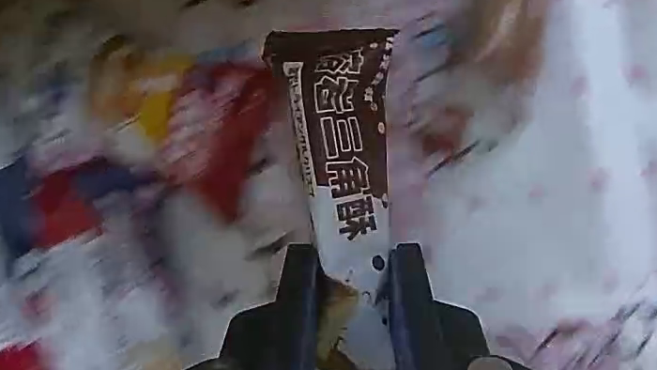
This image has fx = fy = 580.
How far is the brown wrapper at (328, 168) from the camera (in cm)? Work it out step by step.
Actual size ≈ 7.1 cm
Edge pixels: (327, 362), (329, 31)
Size in pixels = √((329 − 327)² + (362 − 31)²) = 331 px
Distance = focal length × actual size / size in pixels = 580 × 7.1 / 331 = 12.4 cm
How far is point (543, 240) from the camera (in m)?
0.130
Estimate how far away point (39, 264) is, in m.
0.169
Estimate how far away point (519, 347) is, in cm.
12.8
